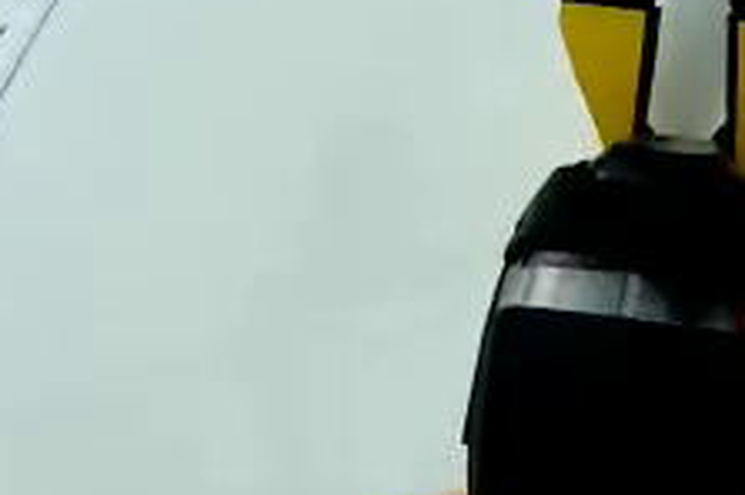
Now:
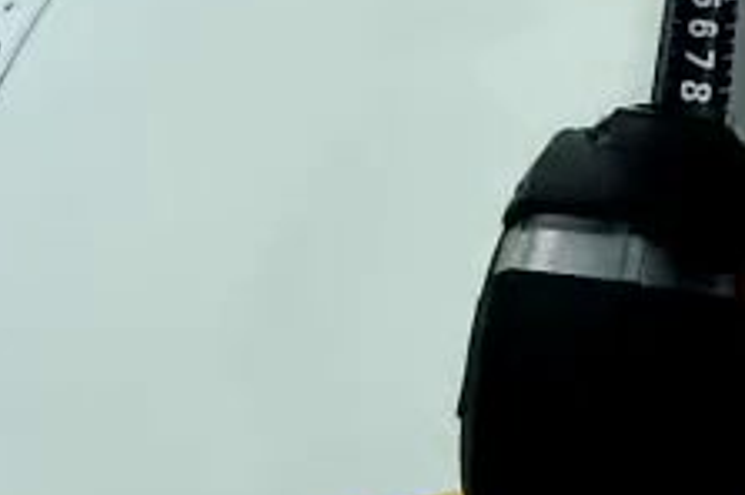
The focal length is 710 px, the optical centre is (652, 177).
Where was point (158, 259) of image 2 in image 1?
[154, 282]
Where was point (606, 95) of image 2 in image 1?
hidden
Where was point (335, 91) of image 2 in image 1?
[328, 114]
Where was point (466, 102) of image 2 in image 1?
[457, 123]
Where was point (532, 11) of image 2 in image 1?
[522, 32]
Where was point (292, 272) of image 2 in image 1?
[288, 294]
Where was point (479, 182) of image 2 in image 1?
[472, 202]
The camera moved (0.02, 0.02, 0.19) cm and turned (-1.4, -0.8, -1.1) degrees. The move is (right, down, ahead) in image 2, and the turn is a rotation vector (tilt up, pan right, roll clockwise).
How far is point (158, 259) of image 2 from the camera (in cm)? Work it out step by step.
Match in image 1: (154, 282)
Lens distortion: too large to triangulate
Estimated depth ≈ 18.6 cm
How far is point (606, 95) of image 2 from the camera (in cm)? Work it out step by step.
Match in image 1: hidden, so can't triangulate
Estimated depth ≈ 20.4 cm
